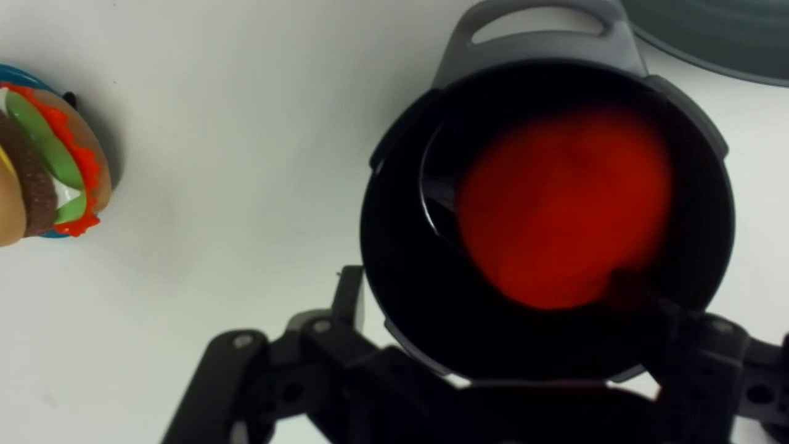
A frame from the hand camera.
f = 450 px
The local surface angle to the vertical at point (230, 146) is 90°.
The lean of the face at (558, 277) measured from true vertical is 72°.
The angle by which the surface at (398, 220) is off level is 79°.
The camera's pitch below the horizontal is 66°.
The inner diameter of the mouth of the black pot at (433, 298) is 10.5 cm.
